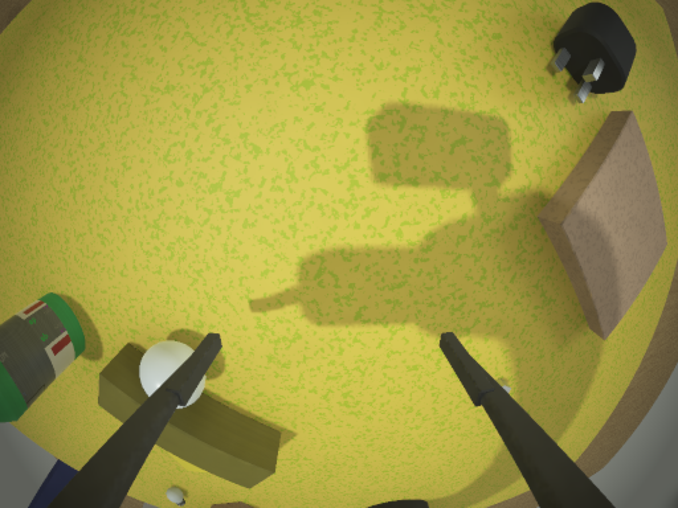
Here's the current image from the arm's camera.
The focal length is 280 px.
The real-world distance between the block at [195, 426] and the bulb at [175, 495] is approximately 22.9 centimeters.
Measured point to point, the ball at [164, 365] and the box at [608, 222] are 25.4 centimeters apart.
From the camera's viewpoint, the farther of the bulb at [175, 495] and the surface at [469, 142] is the bulb at [175, 495].
